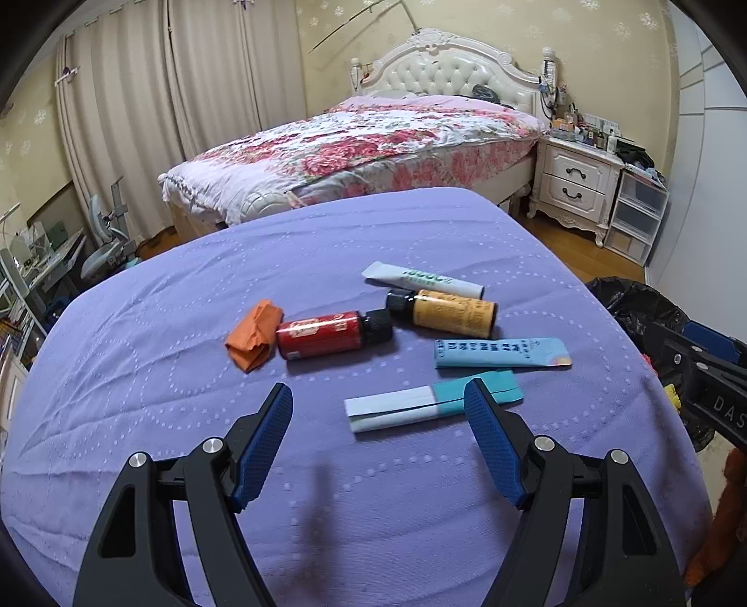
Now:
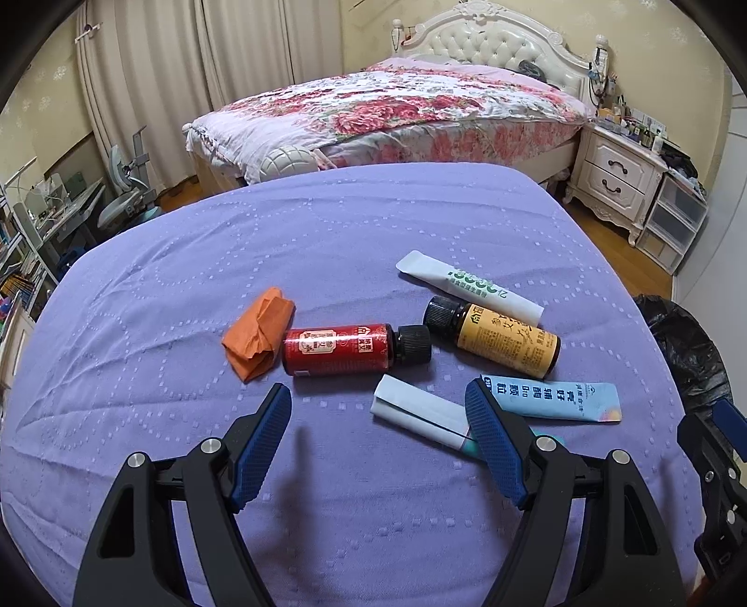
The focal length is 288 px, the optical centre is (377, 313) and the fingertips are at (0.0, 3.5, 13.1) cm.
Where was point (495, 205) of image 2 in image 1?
[444, 219]
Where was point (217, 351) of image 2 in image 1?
[220, 353]
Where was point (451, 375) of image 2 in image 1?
[413, 346]
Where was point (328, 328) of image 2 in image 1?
[312, 318]
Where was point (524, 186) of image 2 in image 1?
[471, 201]
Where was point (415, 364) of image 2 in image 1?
[382, 342]
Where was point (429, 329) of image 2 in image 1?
[390, 312]
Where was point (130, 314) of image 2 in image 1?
[137, 336]
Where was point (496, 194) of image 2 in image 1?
[445, 210]
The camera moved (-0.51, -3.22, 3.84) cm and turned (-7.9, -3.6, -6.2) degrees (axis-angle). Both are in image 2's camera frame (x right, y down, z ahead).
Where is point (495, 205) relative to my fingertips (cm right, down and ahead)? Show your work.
In image 1: (444, 219)
Lens distortion: too large to triangulate
Estimated depth ≈ 23.1 cm
Right of the camera ≈ 10.7 cm
Down from the camera ≈ -9.8 cm
Offset = (right, down, depth) - fingertips = (10.7, -9.8, 23.1) - (0.0, 3.5, 13.1) = (10.7, -13.3, 10.0) cm
Between the fingers? no
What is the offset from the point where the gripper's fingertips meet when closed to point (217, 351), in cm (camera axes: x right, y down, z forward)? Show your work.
In image 1: (220, 353)
Lens distortion: large, but it has little effect on this depth
With the camera's turn undone = (220, 353) rotated by (7.9, 3.6, 6.2) degrees = (242, 297)
Shift in y = 297 - 351 = -54 px
Pixels from centre = 297 - 313 = -16 px
Depth = (focal length * move down - pixels from centre * move ahead) / shift = (288 * (-3.22) - (-16) * 3.84) / (-54) = (-927.36 - (-61.44)) / (-54) = -865.92 / (-54) = 16.0 cm
Right of the camera ≈ -10.1 cm
Down from the camera ≈ 2.4 cm
Offset = (right, down, depth) - fingertips = (-10.1, 2.4, 16.0) - (0.0, 3.5, 13.1) = (-10.1, -1.1, 2.9) cm
Between the fingers? no
